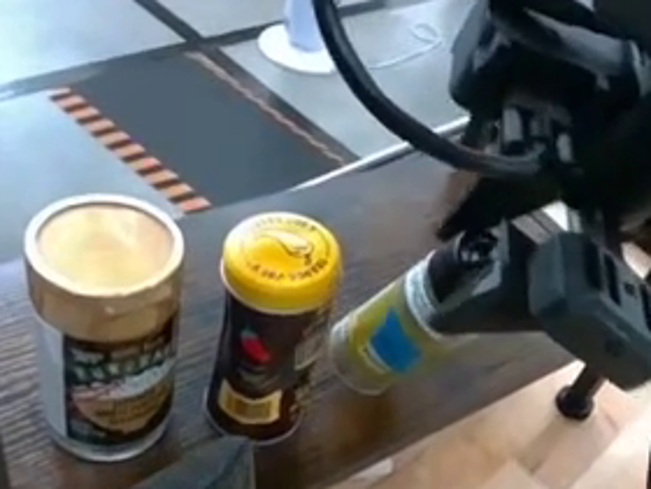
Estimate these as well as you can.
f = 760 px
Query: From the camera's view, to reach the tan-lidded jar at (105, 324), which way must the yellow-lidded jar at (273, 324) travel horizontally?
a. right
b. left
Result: b
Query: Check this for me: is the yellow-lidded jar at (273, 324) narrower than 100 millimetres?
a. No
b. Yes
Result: b
